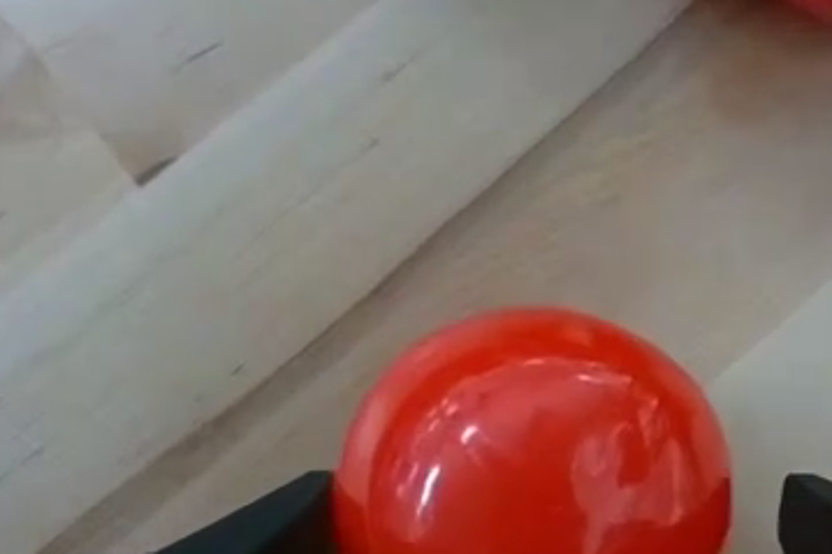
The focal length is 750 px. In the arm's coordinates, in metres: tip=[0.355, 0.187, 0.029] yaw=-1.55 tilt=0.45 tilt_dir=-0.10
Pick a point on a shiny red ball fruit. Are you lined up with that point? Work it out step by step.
Shiny red ball fruit: pixel (531, 506)
Going straight down, the gripper lands at: (564, 504)
Offset right in the image ≈ -0.007 m
Offset up in the image ≈ 0.002 m
Image right, in the arm's axes = (cos(yaw), sin(yaw)) = (cos(-1.55), sin(-1.55)) = (0.021, -1.000)
Image up, in the arm's axes = (-sin(yaw), cos(yaw)) = (1.000, 0.021)
Move = offset right × image right + offset up × image up = -0.007 × (0.021, -1.000) + 0.002 × (1.000, 0.021) = (0.002, 0.007) m
Target = tip + move = (0.355, 0.187) + (0.002, 0.007) = (0.357, 0.194) m
Length of the move = √(0.002² + 0.007²) = 0.007 m
Lined up (within 0.02 m)? 0.007 < 0.02, so yes
